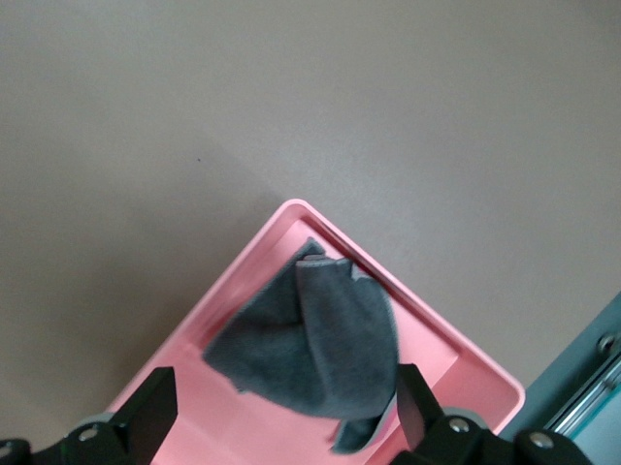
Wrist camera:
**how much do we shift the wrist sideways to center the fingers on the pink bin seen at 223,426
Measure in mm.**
left 81 mm

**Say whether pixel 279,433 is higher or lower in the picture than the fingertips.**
lower

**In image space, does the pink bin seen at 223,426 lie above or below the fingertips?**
below

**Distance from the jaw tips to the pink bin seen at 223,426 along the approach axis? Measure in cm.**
20.9 cm

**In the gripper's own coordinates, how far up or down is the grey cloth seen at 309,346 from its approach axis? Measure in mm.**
down 72 mm

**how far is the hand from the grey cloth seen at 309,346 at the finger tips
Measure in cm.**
20.7 cm

